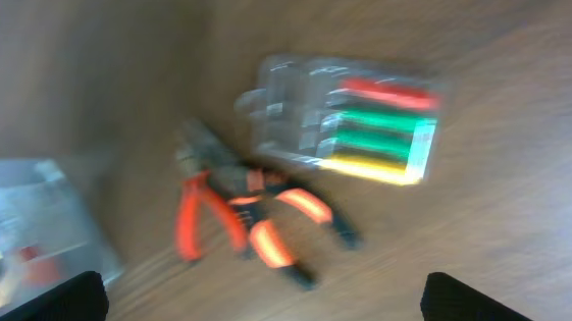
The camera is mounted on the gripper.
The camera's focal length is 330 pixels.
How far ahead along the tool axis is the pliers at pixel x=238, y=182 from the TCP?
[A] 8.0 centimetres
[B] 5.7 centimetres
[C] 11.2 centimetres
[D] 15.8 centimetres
D

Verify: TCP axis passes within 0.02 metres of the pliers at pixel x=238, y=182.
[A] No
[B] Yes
A

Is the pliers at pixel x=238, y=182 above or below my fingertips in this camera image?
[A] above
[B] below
A

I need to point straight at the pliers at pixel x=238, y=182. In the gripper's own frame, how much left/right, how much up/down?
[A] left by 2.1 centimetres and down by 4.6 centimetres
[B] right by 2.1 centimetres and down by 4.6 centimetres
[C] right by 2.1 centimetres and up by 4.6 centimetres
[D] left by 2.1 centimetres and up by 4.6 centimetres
A

